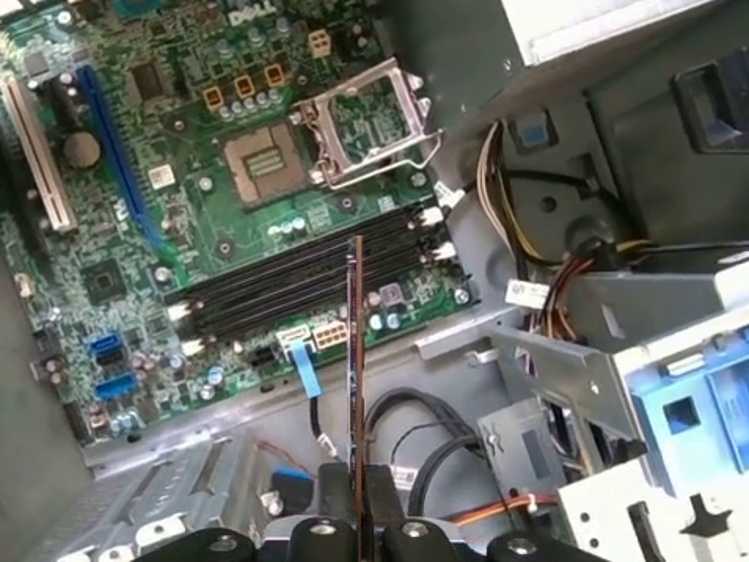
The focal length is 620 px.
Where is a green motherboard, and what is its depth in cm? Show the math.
Pixel: (190, 258)
Edge pixels: (140, 14), (271, 385)
Apparent span = sqrt((271 - 140)^2 + (385 - 14)^2) = 393 px
Actual span: about 22.4 cm
Depth = focal length * actual span / apparent span = 620 * 22.4 / 393 = 35.3 cm
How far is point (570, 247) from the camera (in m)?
0.37
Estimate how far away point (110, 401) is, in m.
0.35
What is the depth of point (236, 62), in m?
0.35
